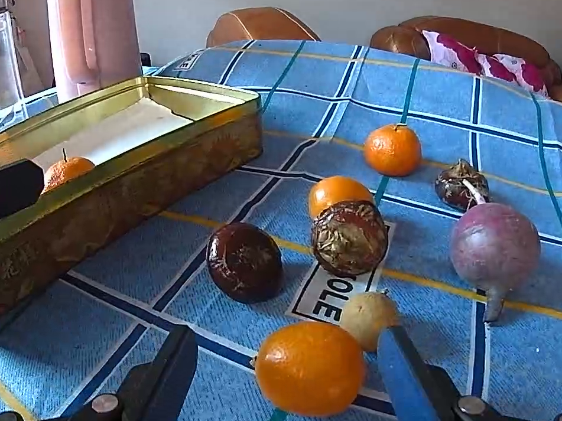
The dark date-like fruit at (243, 258): how wide? 3.6cm
The big orange at (309, 365) width? 3.9cm
distance from the dark date-like fruit at (243, 258) to the small tan fruit at (368, 315)? 6.2cm
